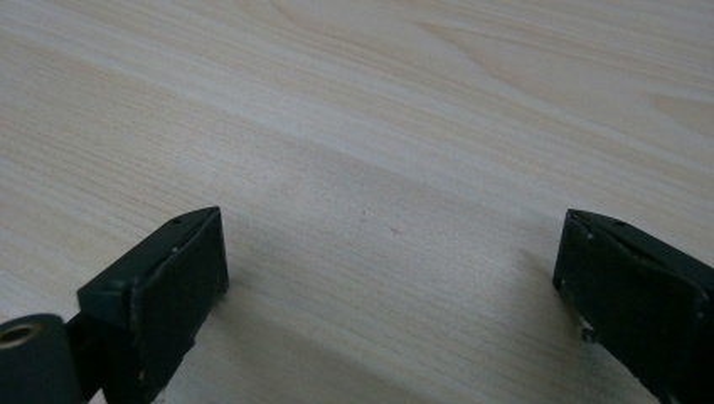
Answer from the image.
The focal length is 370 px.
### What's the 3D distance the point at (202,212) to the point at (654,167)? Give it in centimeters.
13.7 centimetres

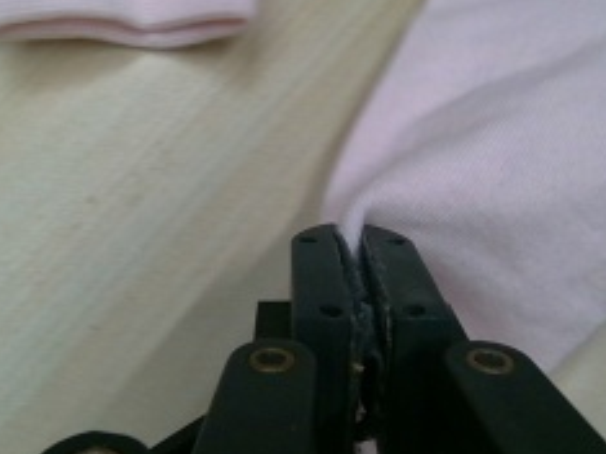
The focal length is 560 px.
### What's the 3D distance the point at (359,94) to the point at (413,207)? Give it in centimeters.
5.6 centimetres

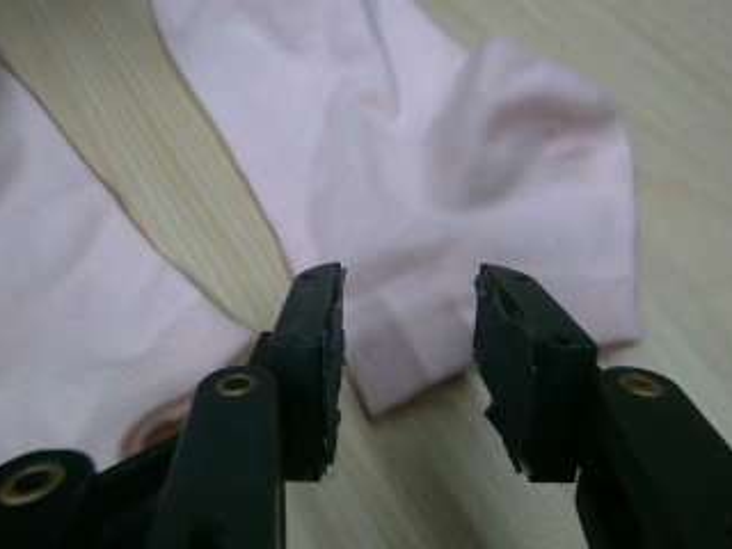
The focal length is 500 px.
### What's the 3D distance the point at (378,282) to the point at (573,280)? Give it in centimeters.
4.7 centimetres

